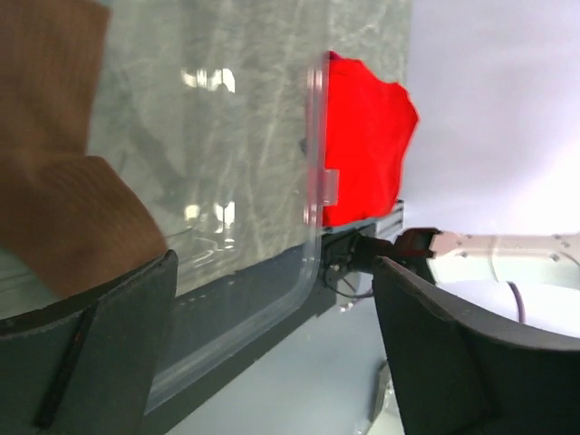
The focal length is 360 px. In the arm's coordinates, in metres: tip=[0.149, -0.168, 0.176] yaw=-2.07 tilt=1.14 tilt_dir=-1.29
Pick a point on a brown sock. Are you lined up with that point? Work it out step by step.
Brown sock: pixel (77, 226)
Spot straight below the gripper: (84, 220)
Gap right in the image ≈ -0.004 m
Gap up in the image ≈ -0.002 m
Image right, in the arm's axes = (cos(yaw), sin(yaw)) = (cos(-2.07), sin(-2.07)) = (-0.479, -0.878)
Image up, in the arm's axes = (-sin(yaw), cos(yaw)) = (0.878, -0.479)
Move = gap right * image right + gap up * image up = -0.004 * (-0.479, -0.878) + (-0.002) * (0.878, -0.479) = (0.000, 0.004) m
New position = tip + move = (0.149, -0.168) + (0.000, 0.004) = (0.149, -0.164) m
Length of the move = sqrt(0.000^2 + 0.004^2) = 0.004 m
Lined up (within 0.02 m)? 0.004 < 0.02, so yes
